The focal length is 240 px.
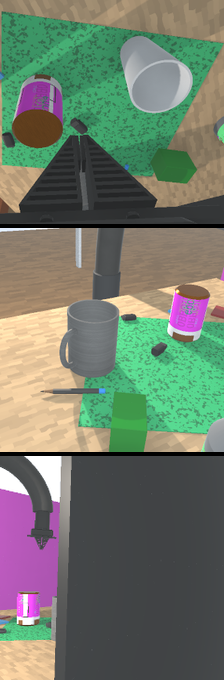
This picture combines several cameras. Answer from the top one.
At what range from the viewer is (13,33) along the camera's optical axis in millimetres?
348

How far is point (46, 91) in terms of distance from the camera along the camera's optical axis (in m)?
0.358

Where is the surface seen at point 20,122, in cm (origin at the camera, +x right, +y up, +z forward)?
(-12.8, -1.5, 31.9)

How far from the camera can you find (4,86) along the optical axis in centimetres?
39.9

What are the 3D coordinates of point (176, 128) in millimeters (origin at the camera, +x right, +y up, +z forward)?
(129, -32, 533)

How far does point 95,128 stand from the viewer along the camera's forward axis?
0.496m

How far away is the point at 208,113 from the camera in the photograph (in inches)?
20.63

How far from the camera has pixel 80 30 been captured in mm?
368

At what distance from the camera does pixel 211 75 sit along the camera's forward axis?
1.537 ft

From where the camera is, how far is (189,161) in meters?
0.556

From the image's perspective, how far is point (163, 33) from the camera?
0.401m
